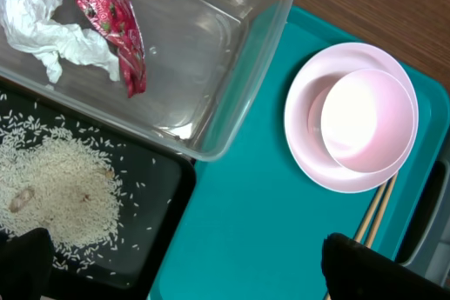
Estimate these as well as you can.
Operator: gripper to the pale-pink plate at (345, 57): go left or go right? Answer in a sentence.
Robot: Relative to the end effector, the pale-pink plate at (345, 57) falls on the right.
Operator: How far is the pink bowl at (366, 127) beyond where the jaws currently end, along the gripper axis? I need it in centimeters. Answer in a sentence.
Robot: For the fingertips to be even with the pink bowl at (366, 127), the arm must advance 26.8cm.
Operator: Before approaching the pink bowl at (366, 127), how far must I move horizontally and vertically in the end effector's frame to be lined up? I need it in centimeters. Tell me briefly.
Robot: It's 23.2cm to the right and 6.9cm down.
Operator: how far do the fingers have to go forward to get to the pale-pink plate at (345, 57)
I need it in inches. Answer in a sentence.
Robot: Looking down the gripper's axis, the fingertips are behind the pale-pink plate at (345, 57) by 11.5in.
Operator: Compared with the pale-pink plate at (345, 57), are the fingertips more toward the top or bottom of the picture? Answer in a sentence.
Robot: The fingertips are nearer the bottom of the picture than the pale-pink plate at (345, 57).
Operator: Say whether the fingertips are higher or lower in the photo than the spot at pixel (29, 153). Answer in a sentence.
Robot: In the photo, the fingertips appear lower than the spot at pixel (29, 153).
